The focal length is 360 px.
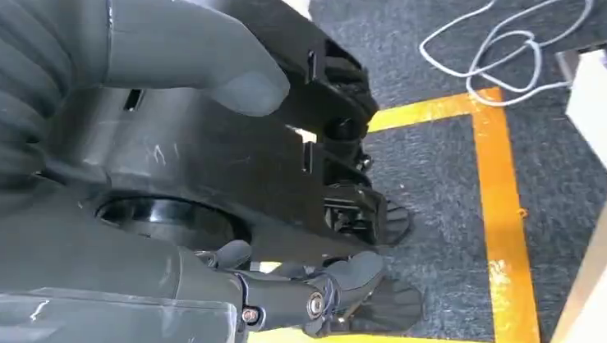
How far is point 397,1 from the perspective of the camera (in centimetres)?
104.1

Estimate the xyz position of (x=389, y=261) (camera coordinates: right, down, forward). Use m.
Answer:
(0.165, 0.173, 0.690)

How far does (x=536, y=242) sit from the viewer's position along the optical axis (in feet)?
1.974

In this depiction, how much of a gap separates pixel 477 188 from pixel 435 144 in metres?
0.130

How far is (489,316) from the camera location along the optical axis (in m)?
0.581

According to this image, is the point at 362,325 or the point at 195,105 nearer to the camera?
the point at 195,105

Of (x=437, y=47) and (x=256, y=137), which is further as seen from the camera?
(x=437, y=47)

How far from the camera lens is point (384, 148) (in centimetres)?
81.6

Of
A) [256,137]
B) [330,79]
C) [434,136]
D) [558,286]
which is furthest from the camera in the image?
[434,136]

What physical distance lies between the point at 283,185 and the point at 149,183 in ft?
0.322

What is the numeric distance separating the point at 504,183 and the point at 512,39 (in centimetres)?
36.1

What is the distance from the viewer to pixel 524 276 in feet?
1.925

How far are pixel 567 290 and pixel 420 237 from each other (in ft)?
0.752

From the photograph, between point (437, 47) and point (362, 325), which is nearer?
point (362, 325)

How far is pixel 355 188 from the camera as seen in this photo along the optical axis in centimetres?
32.5

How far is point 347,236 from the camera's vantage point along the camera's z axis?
30.6 centimetres

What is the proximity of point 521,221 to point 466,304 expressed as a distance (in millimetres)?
174

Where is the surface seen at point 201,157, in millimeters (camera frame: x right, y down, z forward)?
(-68, -10, 235)

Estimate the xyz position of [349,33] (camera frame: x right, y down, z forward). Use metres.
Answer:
(0.136, -0.415, 1.066)

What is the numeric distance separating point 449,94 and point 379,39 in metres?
0.293

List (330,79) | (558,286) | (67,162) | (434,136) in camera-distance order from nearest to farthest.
(67,162) → (330,79) → (558,286) → (434,136)

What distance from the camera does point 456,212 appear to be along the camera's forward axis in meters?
0.682

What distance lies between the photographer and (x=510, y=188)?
66.1cm
